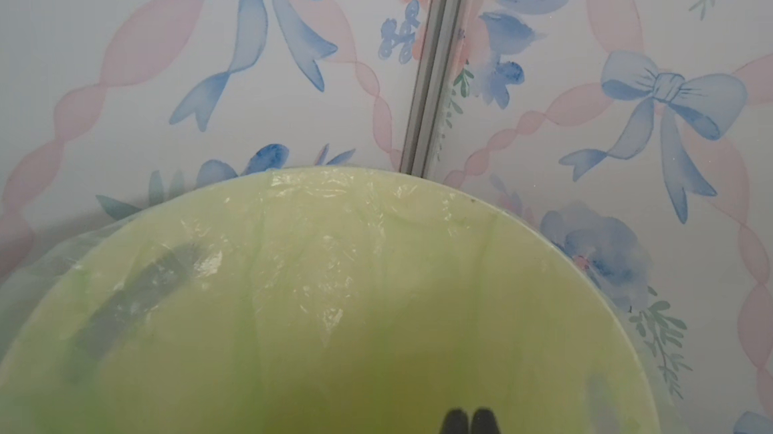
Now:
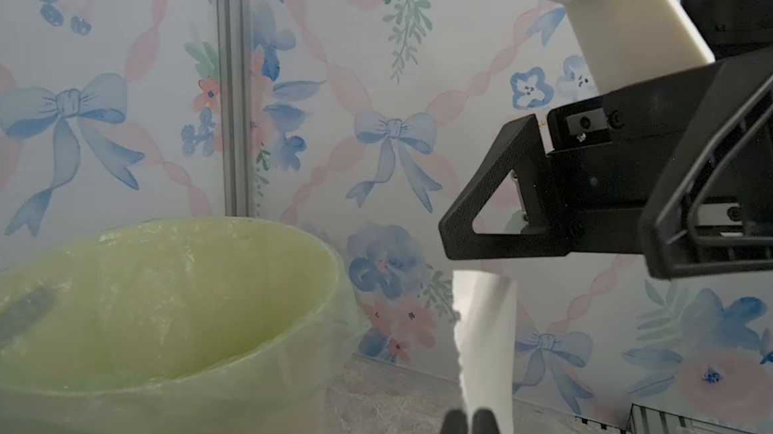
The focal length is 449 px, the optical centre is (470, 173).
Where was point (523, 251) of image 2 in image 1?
moved
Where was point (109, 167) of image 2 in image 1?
[297, 57]
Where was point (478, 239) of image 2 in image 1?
moved
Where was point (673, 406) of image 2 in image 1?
out of view
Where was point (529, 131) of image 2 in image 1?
moved
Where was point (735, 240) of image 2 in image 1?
moved
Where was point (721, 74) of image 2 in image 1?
moved
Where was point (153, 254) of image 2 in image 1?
[336, 216]
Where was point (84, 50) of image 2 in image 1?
out of view
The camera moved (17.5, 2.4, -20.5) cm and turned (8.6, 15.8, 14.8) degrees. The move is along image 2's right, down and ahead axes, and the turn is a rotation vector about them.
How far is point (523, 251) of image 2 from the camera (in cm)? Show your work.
Same point in image 1: it moved, so can't triangulate
Estimated depth ≈ 20.4 cm
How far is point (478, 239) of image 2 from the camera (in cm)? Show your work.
Same point in image 1: it moved, so can't triangulate
Estimated depth ≈ 18.4 cm
